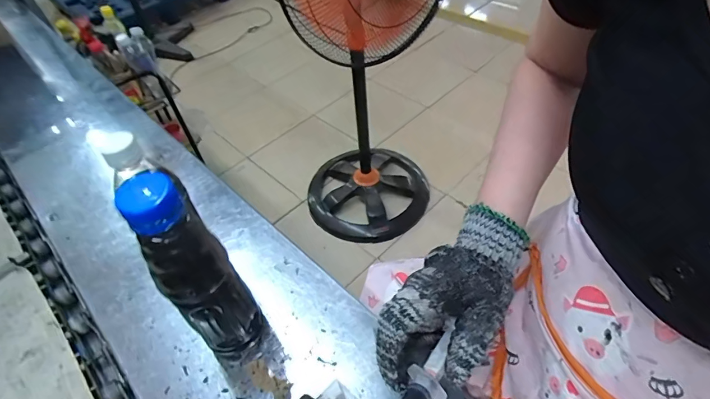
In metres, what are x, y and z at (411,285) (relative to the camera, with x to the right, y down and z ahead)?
(0.044, 0.067, 0.306)

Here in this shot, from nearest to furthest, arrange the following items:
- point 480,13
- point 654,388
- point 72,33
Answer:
point 654,388 → point 72,33 → point 480,13

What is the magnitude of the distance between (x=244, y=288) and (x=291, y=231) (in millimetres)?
1040

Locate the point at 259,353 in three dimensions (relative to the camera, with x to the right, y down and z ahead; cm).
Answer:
(-10.2, 16.6, 41.9)

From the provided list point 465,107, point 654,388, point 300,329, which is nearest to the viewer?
point 654,388

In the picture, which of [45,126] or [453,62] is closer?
[45,126]

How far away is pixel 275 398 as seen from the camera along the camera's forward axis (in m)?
0.39

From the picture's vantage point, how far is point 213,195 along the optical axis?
58.1cm

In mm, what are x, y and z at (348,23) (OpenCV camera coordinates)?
(-17, -457, 1016)

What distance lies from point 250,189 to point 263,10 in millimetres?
1412

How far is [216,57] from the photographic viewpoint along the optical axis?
7.622 feet

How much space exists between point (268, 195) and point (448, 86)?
1000mm

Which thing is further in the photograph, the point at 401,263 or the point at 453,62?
the point at 453,62

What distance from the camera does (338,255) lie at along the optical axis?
1.37 meters

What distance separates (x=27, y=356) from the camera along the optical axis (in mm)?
463

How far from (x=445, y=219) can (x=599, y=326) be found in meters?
1.15

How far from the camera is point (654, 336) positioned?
253 millimetres

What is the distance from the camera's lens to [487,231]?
1.092ft

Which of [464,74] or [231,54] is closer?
[464,74]

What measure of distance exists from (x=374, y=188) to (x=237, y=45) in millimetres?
1522

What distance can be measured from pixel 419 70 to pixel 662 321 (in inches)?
69.89

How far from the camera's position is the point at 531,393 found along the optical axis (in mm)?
349

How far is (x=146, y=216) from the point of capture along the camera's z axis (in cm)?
27.1
